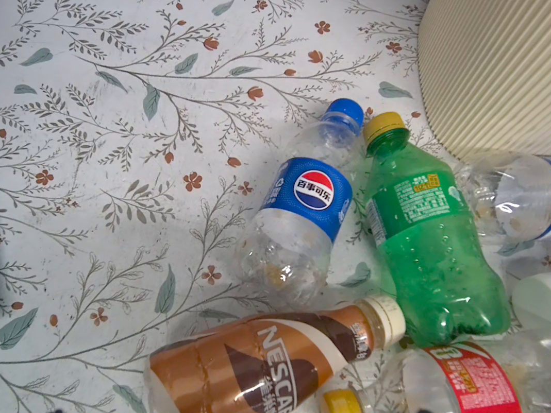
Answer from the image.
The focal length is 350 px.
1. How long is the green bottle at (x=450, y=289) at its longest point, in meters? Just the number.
0.154
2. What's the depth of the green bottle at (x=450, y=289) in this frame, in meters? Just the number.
0.206
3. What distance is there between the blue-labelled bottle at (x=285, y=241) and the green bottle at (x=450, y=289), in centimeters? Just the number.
10.1
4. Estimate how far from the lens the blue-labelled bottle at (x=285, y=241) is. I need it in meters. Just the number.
0.210
